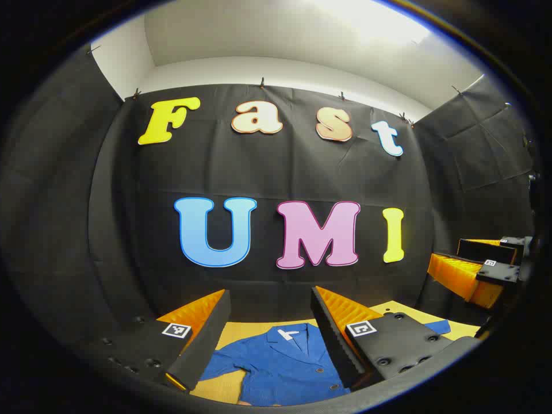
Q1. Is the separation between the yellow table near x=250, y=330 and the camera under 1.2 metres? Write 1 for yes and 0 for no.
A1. 1

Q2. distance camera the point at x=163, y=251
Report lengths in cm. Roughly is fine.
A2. 65 centimetres, roughly.

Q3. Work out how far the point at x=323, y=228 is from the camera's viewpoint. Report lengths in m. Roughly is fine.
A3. Depth: 0.73 metres.

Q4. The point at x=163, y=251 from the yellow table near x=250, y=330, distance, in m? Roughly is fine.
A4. Straight line: 0.55 metres.

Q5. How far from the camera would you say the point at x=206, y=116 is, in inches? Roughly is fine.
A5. Roughly 30 inches.

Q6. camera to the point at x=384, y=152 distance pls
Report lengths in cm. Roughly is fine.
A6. That's 81 centimetres.

